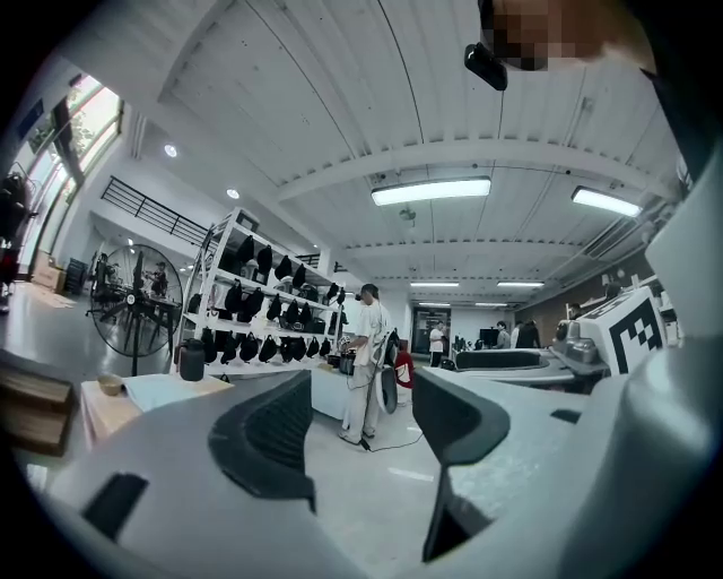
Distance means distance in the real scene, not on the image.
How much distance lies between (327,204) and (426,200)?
1.459 m

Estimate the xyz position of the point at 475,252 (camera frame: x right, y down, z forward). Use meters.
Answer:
(2.083, -0.634, 2.826)

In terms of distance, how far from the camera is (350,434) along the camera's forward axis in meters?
1.400

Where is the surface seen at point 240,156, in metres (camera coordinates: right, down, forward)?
(-1.514, -1.602, 1.521)

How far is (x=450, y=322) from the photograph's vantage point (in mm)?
4879

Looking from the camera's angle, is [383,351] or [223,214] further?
[223,214]

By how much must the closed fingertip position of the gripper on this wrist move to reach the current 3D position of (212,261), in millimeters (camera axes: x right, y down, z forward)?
(-1198, -251, 981)

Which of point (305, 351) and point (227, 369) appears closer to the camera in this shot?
point (227, 369)

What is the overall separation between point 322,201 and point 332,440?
304.6 cm

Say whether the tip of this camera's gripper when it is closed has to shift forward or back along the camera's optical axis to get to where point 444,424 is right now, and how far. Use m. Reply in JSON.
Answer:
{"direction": "back", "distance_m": 0.054}

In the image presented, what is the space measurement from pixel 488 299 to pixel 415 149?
476.0cm

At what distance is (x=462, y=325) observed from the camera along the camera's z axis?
4.807 m

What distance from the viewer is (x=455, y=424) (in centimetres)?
4.9

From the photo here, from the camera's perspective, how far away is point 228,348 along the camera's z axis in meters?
1.128

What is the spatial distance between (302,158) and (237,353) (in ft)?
7.196

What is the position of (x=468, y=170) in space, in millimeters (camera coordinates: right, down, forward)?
(1165, -1295, 1502)

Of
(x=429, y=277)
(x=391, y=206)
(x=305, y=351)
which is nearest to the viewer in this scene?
(x=305, y=351)

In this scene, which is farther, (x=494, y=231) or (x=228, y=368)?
(x=494, y=231)

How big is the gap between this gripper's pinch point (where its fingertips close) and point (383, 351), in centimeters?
158.6

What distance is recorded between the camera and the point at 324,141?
145.5 centimetres

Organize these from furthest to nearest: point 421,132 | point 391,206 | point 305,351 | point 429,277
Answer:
point 429,277 > point 391,206 > point 305,351 > point 421,132

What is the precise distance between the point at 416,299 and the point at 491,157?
13.656ft

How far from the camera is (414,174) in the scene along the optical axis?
5.706 ft

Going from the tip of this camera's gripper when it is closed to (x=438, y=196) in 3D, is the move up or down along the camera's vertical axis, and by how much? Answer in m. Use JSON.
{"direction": "up", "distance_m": 0.982}

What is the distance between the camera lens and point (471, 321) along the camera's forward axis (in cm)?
471.3

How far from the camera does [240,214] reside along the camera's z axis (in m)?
1.341

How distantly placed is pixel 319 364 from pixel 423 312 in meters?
4.008
